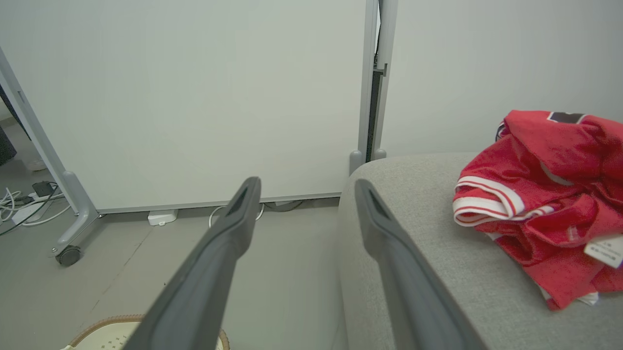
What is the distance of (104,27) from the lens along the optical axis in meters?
0.550

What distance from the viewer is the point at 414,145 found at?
2.540 ft

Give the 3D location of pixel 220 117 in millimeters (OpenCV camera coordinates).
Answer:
(-264, -167, 684)

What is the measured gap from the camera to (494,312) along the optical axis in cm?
20.9

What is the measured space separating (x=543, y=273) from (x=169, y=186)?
35.72 inches

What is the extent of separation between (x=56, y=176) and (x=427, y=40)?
1.201 metres

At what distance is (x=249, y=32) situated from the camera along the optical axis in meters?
0.581

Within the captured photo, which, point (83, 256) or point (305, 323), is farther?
point (83, 256)

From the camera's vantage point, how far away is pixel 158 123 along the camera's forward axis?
2.235ft

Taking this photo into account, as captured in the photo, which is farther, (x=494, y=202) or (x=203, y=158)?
(x=203, y=158)

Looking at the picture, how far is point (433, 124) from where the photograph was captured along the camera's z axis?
736 millimetres

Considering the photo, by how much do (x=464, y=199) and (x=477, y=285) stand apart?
8.8 cm

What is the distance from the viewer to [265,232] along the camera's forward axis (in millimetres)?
804

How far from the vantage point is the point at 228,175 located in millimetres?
787

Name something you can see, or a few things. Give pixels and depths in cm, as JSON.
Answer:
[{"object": "seat", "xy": [448, 259], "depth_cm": 26.2}]

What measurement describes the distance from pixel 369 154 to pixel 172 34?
0.650 m

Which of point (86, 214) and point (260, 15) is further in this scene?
point (86, 214)

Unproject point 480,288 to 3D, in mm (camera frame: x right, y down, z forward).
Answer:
(165, 112, 229)
